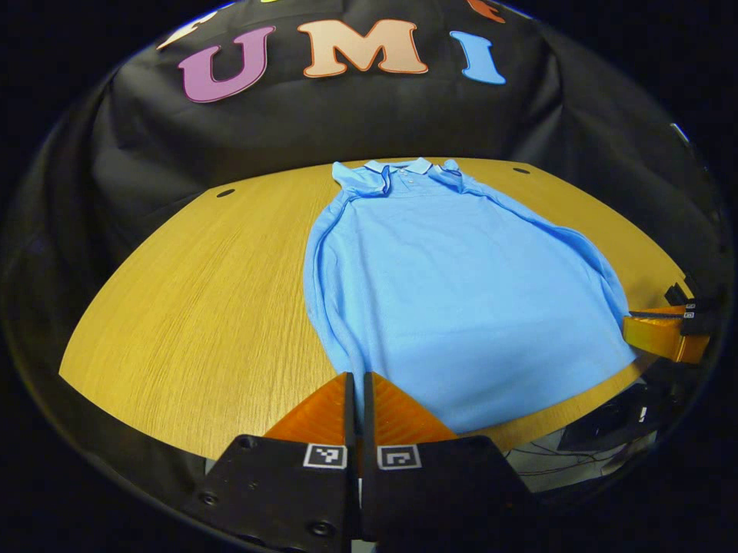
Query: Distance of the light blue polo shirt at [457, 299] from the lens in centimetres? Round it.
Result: I'd say 20 centimetres.
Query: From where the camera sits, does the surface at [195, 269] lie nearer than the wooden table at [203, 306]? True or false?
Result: False.
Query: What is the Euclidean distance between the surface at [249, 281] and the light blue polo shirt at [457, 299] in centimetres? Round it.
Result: Looks like 21 centimetres.
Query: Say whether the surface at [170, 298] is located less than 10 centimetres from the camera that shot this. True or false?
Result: False.
